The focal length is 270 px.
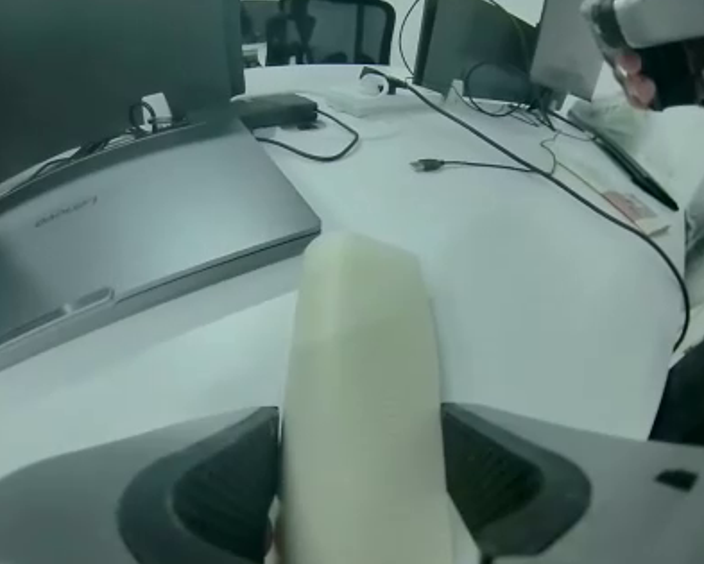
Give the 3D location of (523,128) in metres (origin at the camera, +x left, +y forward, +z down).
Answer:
(-0.406, 0.515, -0.362)

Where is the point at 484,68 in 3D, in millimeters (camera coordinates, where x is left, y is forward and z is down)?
(-330, 520, -531)

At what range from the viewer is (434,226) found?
21.3 centimetres

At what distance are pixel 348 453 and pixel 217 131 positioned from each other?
12.35 inches

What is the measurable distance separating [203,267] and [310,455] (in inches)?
4.30

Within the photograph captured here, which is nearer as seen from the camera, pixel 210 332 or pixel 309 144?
pixel 210 332

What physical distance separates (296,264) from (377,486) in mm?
128

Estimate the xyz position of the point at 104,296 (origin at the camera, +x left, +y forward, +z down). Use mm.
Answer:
(130, 113, 9)

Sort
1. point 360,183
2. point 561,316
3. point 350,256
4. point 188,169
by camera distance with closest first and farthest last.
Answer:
point 350,256 < point 561,316 < point 188,169 < point 360,183

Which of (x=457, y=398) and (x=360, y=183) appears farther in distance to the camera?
(x=360, y=183)

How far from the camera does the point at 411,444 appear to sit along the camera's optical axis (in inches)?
3.22

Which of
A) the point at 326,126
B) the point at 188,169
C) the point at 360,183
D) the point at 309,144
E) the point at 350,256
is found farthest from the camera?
the point at 326,126

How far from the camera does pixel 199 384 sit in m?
0.115

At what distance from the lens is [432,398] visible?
0.318ft

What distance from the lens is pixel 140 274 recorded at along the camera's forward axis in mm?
125

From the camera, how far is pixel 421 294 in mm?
120

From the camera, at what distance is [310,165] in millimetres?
266

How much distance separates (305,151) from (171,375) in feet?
0.875

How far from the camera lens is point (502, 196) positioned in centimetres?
26.4

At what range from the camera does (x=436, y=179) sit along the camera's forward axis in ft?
0.886

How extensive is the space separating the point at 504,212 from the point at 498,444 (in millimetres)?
243

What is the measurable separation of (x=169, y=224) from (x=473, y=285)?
0.205m

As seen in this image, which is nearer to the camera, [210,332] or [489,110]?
[210,332]
